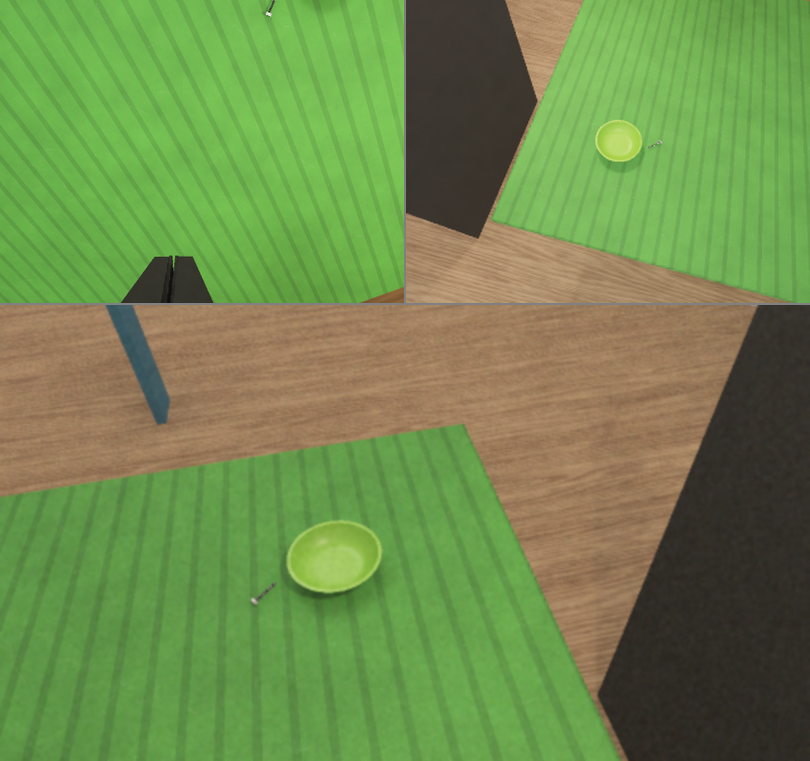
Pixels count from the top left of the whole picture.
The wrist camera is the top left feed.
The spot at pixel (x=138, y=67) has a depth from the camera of 32.8 cm.
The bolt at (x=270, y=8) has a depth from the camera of 30.6 cm.
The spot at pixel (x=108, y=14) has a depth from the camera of 30.6 cm.
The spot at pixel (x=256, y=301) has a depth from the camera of 47.3 cm.
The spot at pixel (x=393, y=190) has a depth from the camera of 40.2 cm.
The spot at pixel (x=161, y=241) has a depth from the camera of 42.1 cm.
